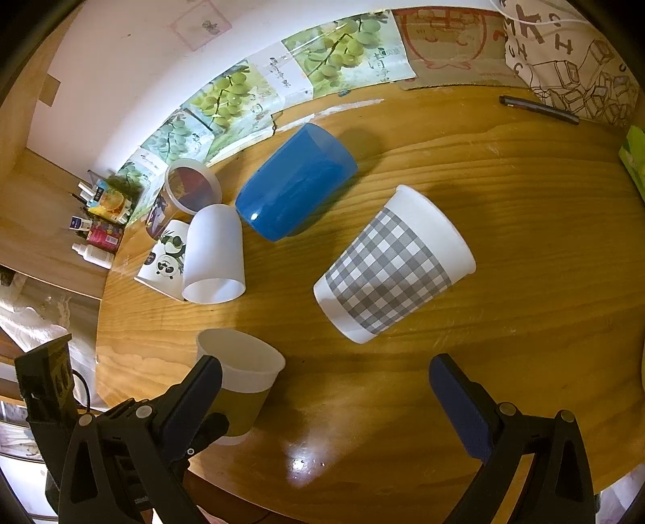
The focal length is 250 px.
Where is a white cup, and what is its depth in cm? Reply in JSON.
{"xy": [408, 255], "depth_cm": 12.2}
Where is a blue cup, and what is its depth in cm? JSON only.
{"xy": [312, 164], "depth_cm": 18.2}
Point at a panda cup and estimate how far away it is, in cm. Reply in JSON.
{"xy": [162, 270], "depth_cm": 23.2}
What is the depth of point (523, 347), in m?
0.132
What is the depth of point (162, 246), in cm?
23.9
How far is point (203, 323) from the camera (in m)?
0.257
